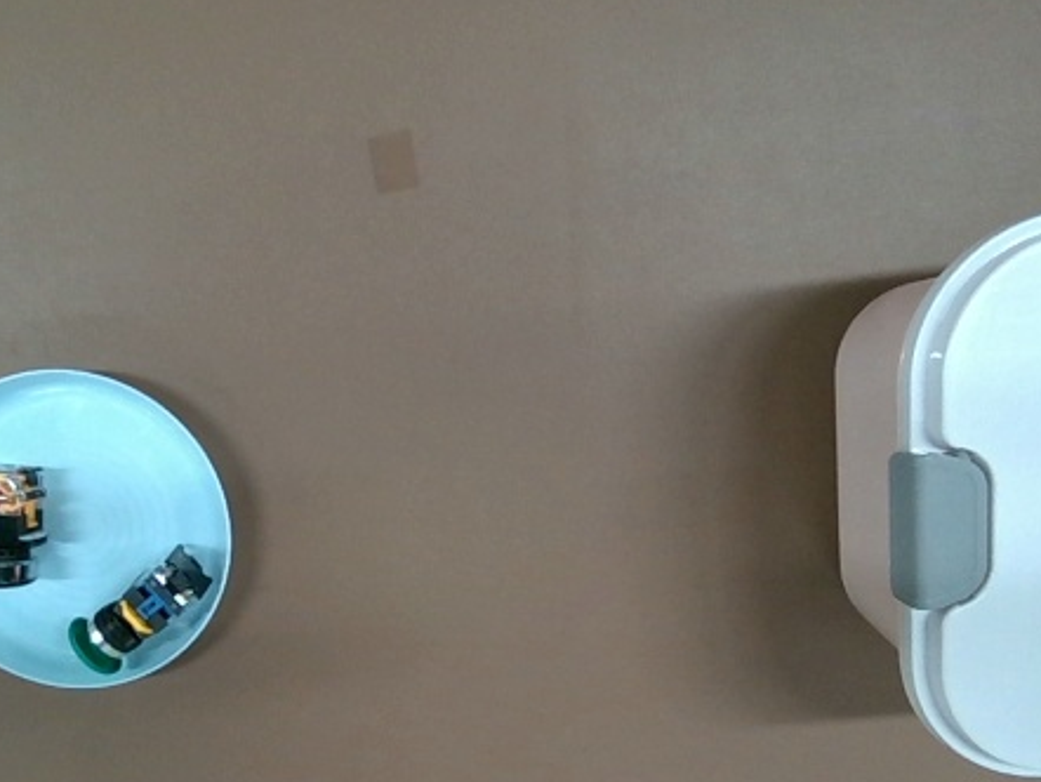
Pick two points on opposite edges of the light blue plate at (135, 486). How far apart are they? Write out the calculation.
Physical size ≈ 18.3 cm
Opposite edges: (68, 370), (68, 686)
Size in the image = 686 - 370 = 316 px
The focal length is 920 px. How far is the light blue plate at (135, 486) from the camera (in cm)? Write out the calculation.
Distance from the camera = focal length * physical size / size in the image = 920 * 18.3 / 316 = 53.3 cm
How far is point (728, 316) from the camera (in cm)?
50.0
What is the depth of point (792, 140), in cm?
48.1
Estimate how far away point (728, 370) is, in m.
0.506
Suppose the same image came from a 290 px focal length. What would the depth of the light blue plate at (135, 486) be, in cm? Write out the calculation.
Distance from the camera = focal length * physical size / size in the image = 290 * 18.3 / 316 = 16.8 cm
